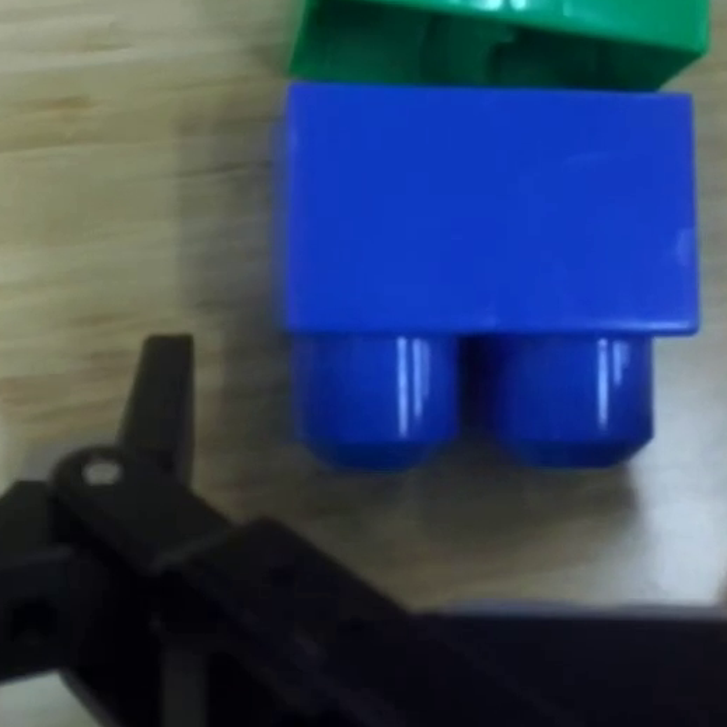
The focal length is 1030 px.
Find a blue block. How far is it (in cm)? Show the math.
Location: (490, 224)
Opposite edges: (283, 275), (696, 275)
Size in pixels = 696 - 283 = 413 px
True size ≈ 6.3 cm
Distance from the camera = focal length × true size / size in pixels = 1030 × 6.3 / 413 = 15.7 cm
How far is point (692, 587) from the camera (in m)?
0.181
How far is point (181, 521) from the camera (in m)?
0.105
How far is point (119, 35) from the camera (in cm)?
18.0
